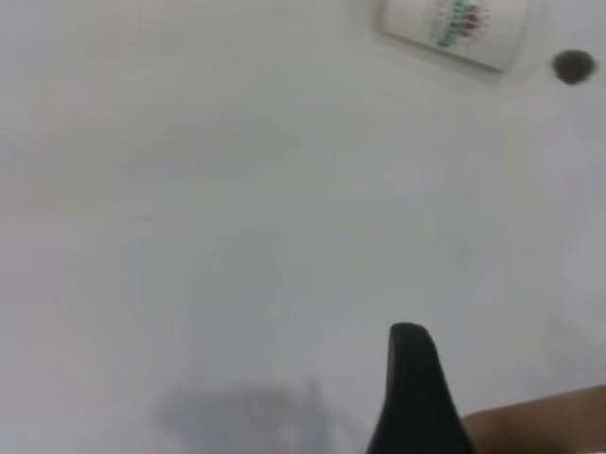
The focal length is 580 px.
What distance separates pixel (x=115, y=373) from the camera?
46.7 cm

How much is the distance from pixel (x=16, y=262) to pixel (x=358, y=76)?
34.0 cm

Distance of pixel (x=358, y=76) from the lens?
54.2 cm

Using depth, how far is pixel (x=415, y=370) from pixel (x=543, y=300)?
43.8 cm

